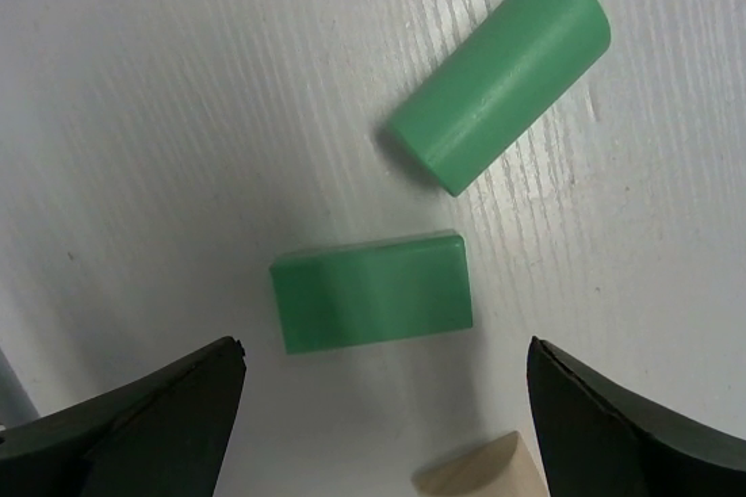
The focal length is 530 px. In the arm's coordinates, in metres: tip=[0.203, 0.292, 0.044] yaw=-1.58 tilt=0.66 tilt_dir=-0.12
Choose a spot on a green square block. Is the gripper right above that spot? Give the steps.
Green square block: pixel (374, 291)
Going straight down, the gripper lands at: (381, 329)
Gap right in the picture ~ -0.002 m
Gap up in the picture ~ 0.013 m
Picture right, in the arm's axes = (cos(yaw), sin(yaw)) = (cos(-1.58), sin(-1.58)) = (-0.009, -1.000)
Picture up, in the arm's axes = (-sin(yaw), cos(yaw)) = (1.000, -0.009)
Move = gap right * picture right + gap up * picture up = -0.002 * (-0.009, -1.000) + 0.013 * (1.000, -0.009) = (0.013, 0.002) m
Goal = tip + move = (0.203, 0.292) + (0.013, 0.002) = (0.216, 0.294) m
Length of the move = sqrt(0.013**2 + 0.002**2) = 0.013 m
Lined up (within 0.02 m)? 0.013 < 0.02, so yes
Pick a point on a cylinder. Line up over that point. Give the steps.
Cylinder: pixel (546, 34)
Going straight down, the gripper lands at: (381, 329)
Gap right in the picture ~ 0.041 m
Gap up in the picture ~ 0.084 m
Picture right, in the arm's axes = (cos(yaw), sin(yaw)) = (cos(-1.58), sin(-1.58)) = (-0.009, -1.000)
Picture up, in the arm's axes = (-sin(yaw), cos(yaw)) = (1.000, -0.009)
Move = gap right * picture right + gap up * picture up = 0.041 * (-0.009, -1.000) + 0.084 * (1.000, -0.009) = (0.084, -0.042) m
Goal = tip + move = (0.203, 0.292) + (0.084, -0.042) = (0.287, 0.250) m
Length of the move = sqrt(0.084**2 + (-0.042)**2) = 0.094 m
Lined up before the move (within 0.02 m)? 0.094 >= 0.02, so no
